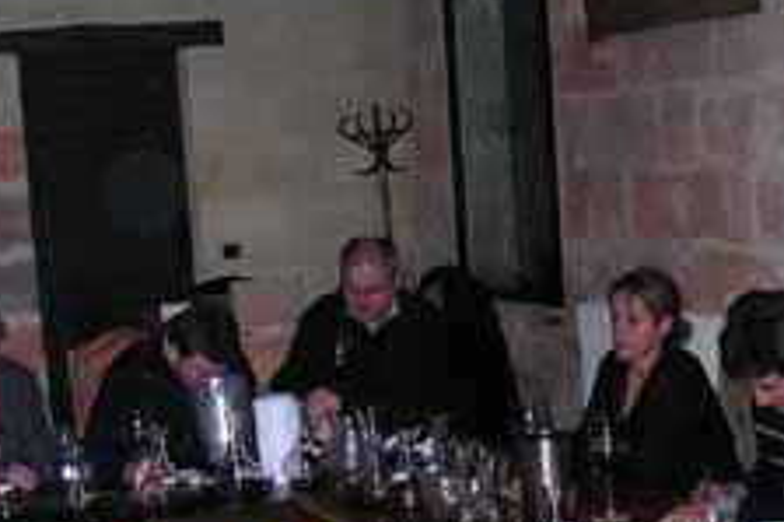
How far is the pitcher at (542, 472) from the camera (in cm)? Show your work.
Opposite edges: (539, 431), (549, 521)
Actual span: about 21.9 cm
Span in the image = sqrt((549 - 539)^2 + (521 - 431)^2) = 91 px
Focal length: about 1470 px
Depth = focal length * actual span / span in the image = 1470 * 21.9 / 91 = 353.8 cm
